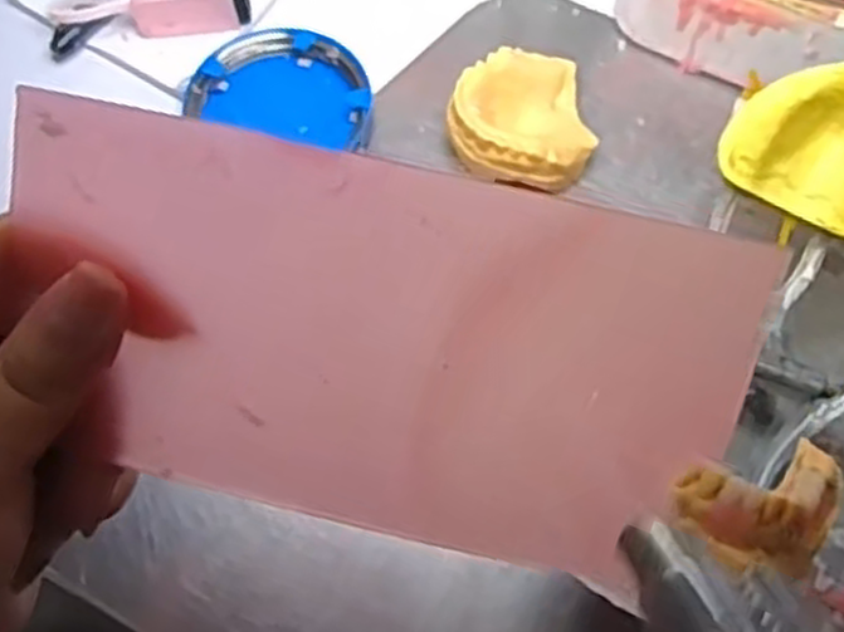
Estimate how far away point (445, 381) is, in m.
0.188
